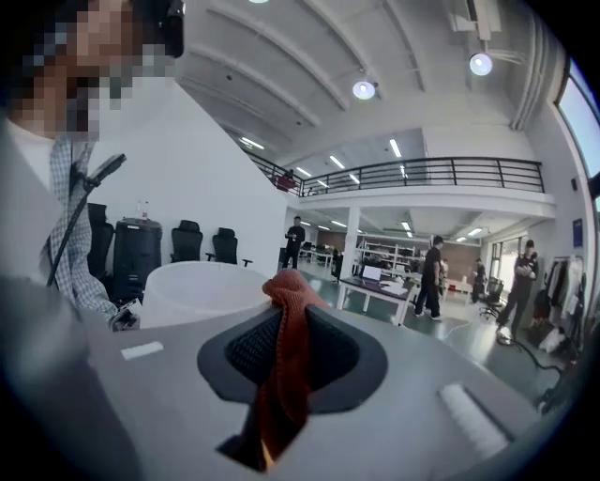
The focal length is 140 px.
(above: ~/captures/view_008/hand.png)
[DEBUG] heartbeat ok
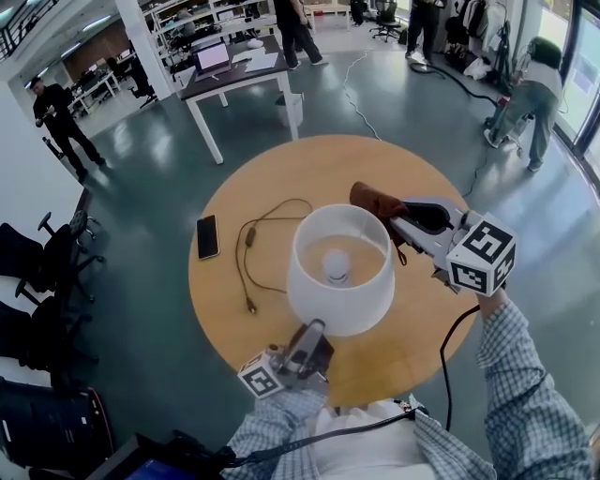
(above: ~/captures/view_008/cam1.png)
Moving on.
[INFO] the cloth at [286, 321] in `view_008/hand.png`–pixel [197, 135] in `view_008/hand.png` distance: 2.9 m
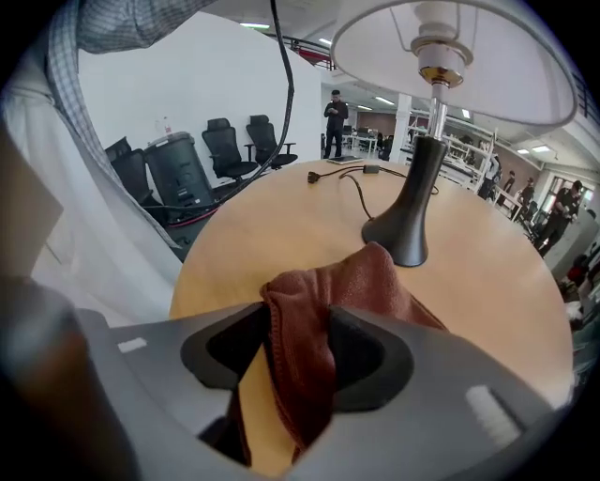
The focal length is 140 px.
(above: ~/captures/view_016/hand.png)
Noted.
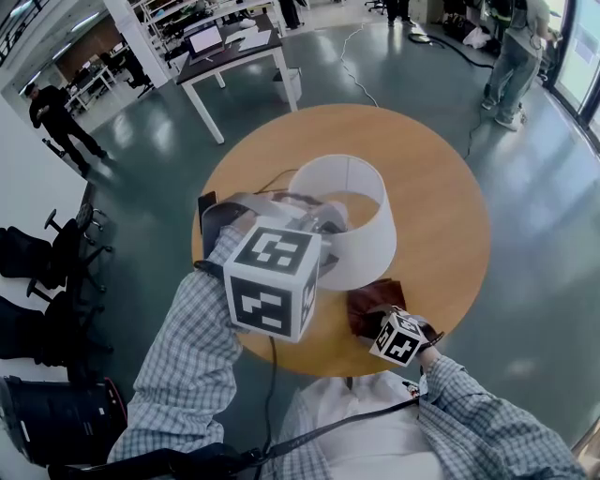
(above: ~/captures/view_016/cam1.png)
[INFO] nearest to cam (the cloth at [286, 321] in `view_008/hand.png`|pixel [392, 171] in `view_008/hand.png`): the cloth at [286, 321] in `view_008/hand.png`
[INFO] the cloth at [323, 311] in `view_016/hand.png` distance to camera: 0.1 m
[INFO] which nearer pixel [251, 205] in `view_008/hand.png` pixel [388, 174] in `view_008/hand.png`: pixel [251, 205] in `view_008/hand.png`
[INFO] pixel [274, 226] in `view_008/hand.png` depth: 3.2 m
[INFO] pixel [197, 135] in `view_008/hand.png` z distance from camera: 1.7 m
